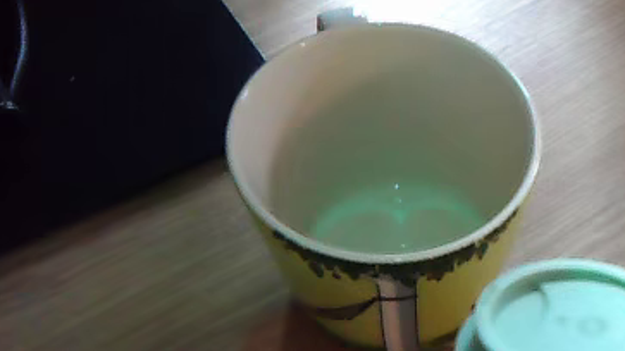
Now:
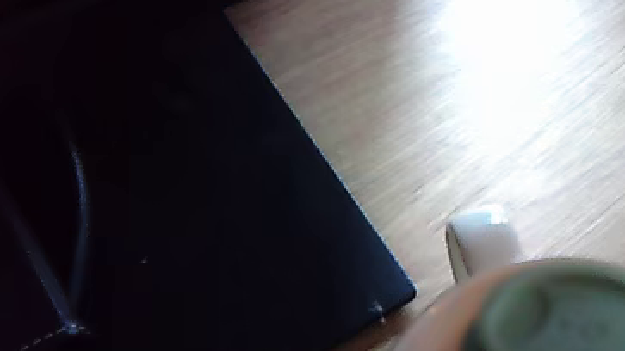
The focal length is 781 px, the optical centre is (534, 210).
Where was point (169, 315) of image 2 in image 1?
[91, 120]
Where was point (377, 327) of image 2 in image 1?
hidden
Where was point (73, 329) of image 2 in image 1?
[9, 105]
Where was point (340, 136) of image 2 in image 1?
[246, 3]
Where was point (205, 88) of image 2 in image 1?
out of view
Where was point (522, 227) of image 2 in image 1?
hidden
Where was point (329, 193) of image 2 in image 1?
[233, 39]
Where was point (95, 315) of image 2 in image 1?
[28, 117]
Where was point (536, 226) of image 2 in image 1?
hidden
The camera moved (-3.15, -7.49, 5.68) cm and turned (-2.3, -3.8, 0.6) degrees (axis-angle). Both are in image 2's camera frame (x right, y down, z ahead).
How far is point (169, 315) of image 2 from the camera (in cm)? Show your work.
Same point in image 1: (91, 120)
Lens distortion: small
With the camera's turn undone = (91, 120) rotated by (2.3, 3.8, -0.6) degrees = (154, 96)
Disparity in y = 96 − 315 = -219 px
Pixels from centre = 96 − 210 = -114 px
Depth = (focal length × move down − pixels from centre × move ahead) ÷ disparity = (781 × (-7.49) − (-114) × 5.68) ÷ (-219) = (-5849.69 − (-647.52)) ÷ (-219) = -5202.17 ÷ (-219) = 23.8 cm
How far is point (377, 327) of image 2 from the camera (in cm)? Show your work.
Same point in image 1: hidden, so can't triangulate
Estimated depth ≈ 24.9 cm
